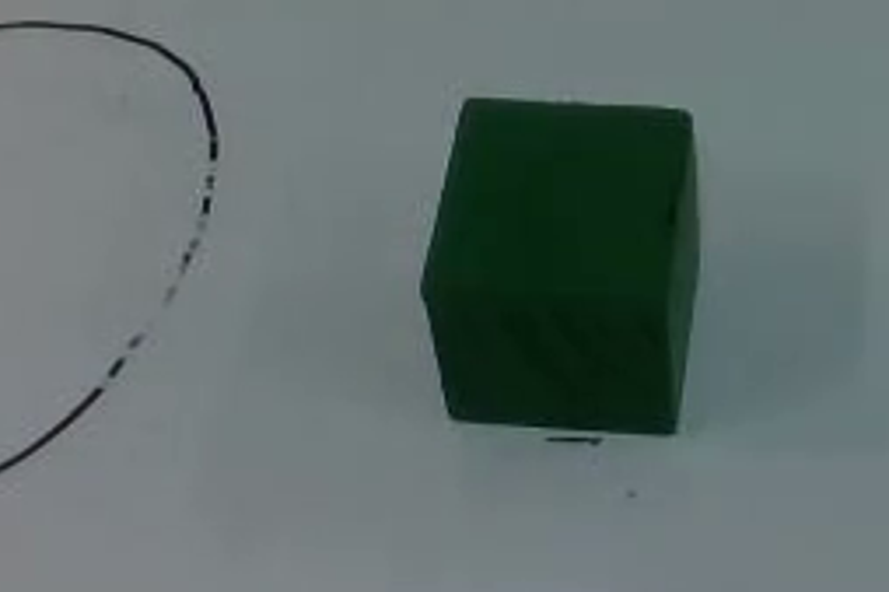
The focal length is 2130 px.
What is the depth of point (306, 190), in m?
0.495
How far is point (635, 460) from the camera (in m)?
0.442
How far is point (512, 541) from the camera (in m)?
0.431
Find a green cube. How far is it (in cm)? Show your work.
Pixel: (561, 257)
Opposite edges: (551, 425), (568, 107)
Apparent span = √((568 - 551)² + (425 - 107)²) = 318 px
Actual span ≈ 6.6 cm
Depth = focal length × actual span / apparent span = 2130 × 6.6 / 318 = 44.2 cm
